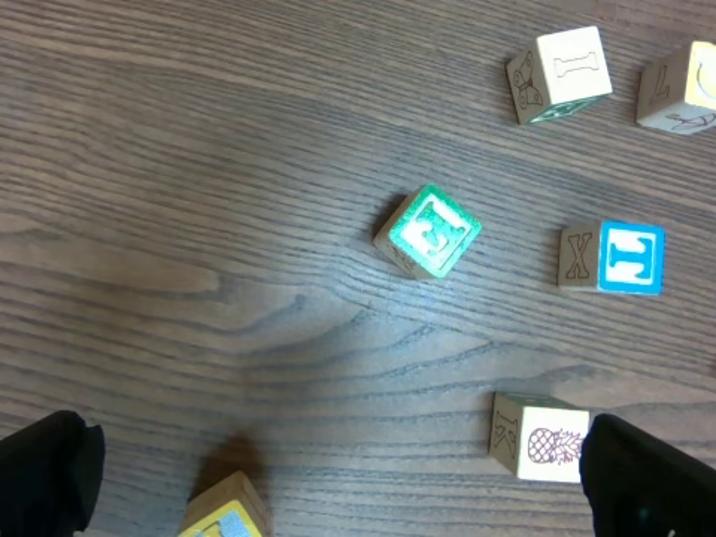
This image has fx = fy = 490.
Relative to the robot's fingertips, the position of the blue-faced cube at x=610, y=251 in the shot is higher.
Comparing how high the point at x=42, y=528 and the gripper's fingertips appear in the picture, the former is lower.
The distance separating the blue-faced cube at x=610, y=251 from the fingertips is 17.5 cm.
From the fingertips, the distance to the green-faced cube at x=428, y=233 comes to 12.4 cm.
